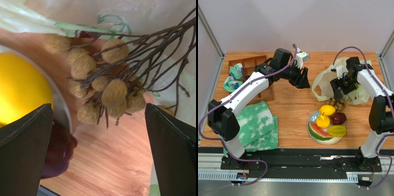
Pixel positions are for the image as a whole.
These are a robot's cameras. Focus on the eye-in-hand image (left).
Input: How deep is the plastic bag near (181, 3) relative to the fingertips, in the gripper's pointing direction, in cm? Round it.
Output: 9
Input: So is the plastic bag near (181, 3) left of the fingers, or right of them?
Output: right
